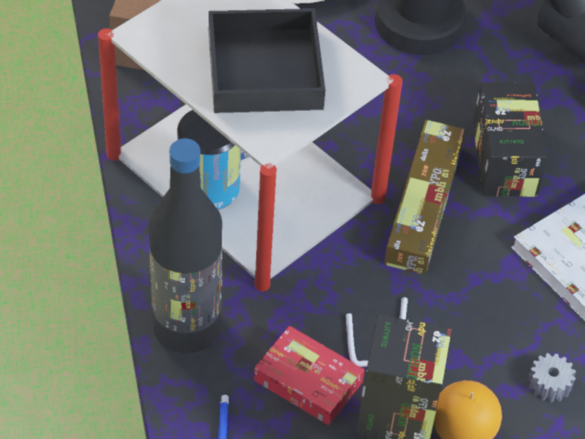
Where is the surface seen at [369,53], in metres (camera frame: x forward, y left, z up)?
(2.042, -0.100, 0.215)

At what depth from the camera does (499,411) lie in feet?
5.435

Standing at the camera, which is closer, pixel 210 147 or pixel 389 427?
pixel 389 427

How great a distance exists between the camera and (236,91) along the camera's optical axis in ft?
5.472

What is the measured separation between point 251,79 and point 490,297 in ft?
1.234

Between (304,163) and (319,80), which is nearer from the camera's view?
(319,80)

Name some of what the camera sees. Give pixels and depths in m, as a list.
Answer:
- gear [551,378]: 1.717 m

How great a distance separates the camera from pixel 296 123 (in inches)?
66.35

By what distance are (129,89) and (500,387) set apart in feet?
2.005

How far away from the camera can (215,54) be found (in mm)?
1700

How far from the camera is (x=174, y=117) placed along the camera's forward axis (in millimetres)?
1951

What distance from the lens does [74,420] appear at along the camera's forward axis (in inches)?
99.98

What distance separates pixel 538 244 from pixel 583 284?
0.239 feet

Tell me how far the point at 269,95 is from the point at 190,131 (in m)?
0.153

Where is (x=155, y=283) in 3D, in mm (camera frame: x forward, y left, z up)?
(1668, 145, -68)

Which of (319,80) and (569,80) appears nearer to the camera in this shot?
(319,80)

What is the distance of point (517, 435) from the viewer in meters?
1.698

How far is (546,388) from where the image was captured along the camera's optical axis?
1709mm
